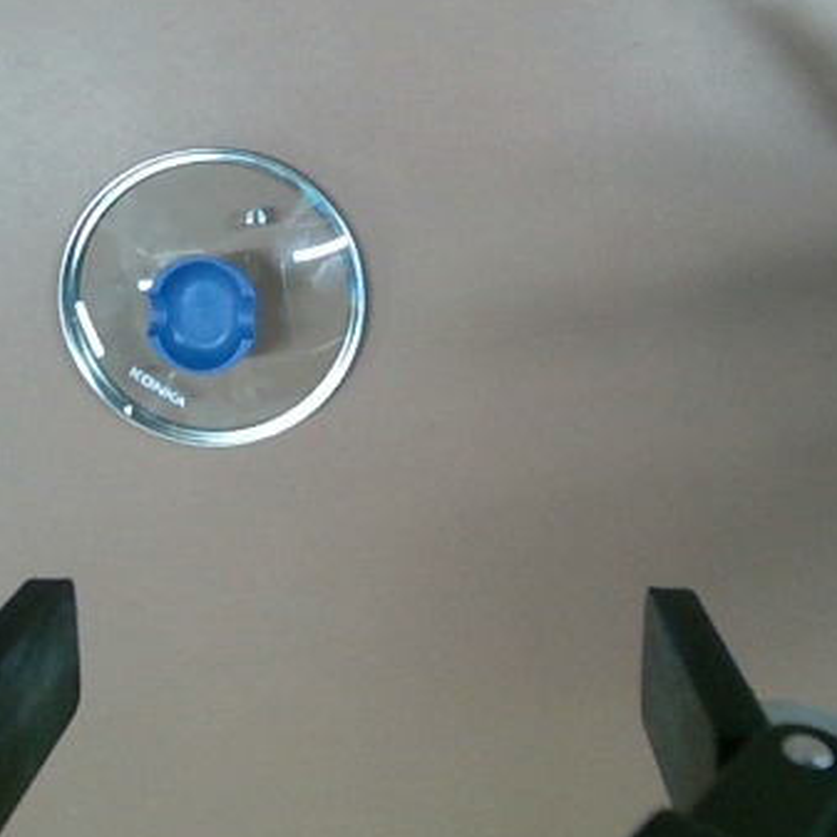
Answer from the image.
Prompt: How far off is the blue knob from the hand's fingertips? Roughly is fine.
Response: Something like 35 cm.

